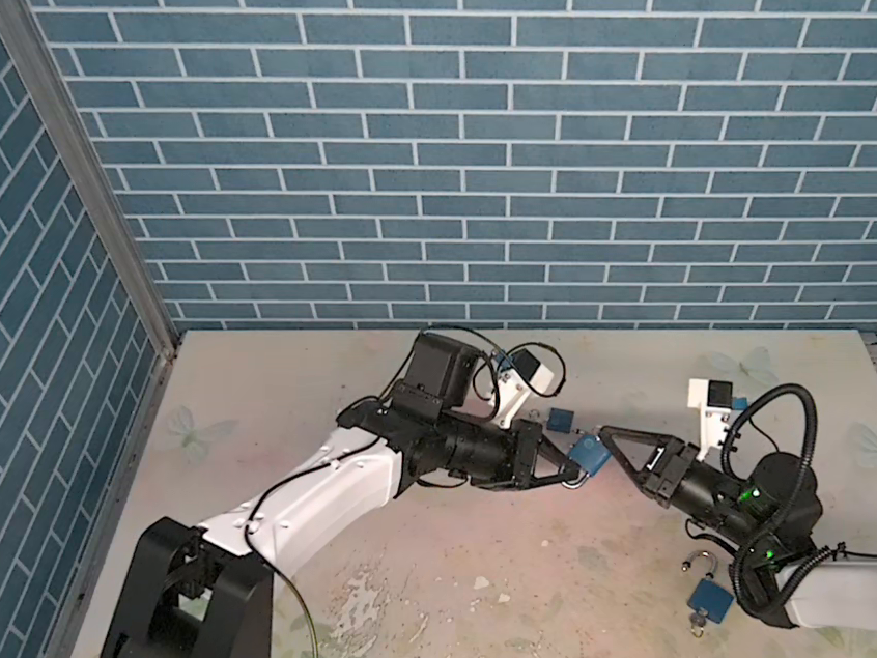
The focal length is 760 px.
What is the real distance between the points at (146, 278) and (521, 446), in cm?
73.5
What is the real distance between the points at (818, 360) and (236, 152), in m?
0.93
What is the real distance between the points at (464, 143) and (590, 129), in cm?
16.5
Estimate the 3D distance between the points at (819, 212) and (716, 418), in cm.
46.6
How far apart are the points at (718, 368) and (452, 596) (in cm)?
56.2
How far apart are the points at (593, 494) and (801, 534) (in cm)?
36.2
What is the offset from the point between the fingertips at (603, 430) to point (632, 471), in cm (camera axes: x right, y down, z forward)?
2.6, 4.3, -3.4
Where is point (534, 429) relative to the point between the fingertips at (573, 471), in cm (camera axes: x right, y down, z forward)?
-4.6, -4.8, -6.6
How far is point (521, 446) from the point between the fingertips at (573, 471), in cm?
10.5
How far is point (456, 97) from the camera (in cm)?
95.3
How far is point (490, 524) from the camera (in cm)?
101.7
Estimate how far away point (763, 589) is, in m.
0.73
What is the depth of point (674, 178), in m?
1.04
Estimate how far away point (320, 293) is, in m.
1.20
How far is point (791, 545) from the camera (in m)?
0.72
